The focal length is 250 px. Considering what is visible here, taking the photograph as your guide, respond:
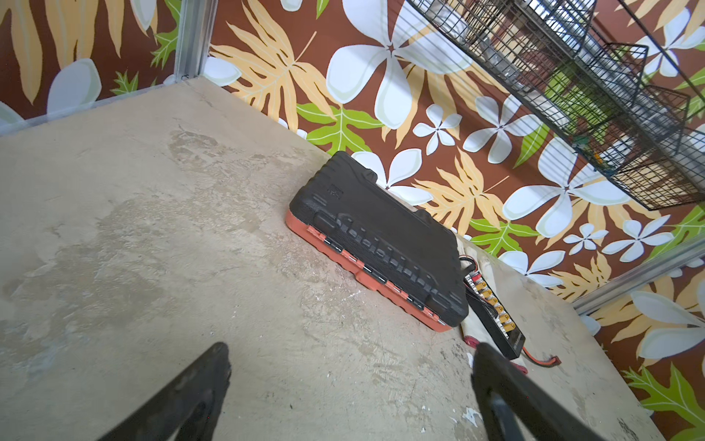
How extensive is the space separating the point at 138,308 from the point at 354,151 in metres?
0.47

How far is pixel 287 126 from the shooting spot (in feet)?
1.82

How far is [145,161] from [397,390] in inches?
14.25

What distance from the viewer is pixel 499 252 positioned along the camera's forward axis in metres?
0.70

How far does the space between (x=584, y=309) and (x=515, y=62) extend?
0.75m

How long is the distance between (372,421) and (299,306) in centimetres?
12.0

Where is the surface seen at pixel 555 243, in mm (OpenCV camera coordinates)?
(554, 67, 671)

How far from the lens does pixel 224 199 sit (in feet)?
1.00

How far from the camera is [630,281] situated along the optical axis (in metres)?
0.70

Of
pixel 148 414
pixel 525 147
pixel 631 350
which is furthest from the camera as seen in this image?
pixel 631 350

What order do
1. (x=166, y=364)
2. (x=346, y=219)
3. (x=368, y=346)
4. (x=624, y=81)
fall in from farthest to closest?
(x=624, y=81) > (x=346, y=219) > (x=368, y=346) > (x=166, y=364)

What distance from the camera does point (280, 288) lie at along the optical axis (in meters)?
0.27

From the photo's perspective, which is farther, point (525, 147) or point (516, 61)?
point (525, 147)

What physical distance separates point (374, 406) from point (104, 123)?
0.41m

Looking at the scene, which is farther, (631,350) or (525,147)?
(631,350)

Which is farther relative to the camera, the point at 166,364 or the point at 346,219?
the point at 346,219

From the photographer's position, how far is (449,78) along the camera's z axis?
481 millimetres

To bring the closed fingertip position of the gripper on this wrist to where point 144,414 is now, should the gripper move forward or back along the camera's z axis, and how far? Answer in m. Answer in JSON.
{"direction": "back", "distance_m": 0.033}

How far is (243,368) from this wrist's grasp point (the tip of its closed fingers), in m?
0.15

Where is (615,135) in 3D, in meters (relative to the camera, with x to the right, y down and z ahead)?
(0.511, -0.148, 0.476)

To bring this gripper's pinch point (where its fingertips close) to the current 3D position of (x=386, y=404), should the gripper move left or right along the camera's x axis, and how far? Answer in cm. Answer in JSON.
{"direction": "right", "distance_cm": 3.6}

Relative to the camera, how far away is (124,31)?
1.119 feet

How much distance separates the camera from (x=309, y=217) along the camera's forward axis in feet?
0.99

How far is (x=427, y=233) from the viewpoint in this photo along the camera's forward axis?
1.324ft

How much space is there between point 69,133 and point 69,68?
109 mm

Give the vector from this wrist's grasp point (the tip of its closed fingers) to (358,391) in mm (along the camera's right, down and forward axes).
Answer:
(8, 105, 143)

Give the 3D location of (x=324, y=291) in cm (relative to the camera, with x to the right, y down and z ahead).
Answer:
(-3.2, 8.1, 29.2)
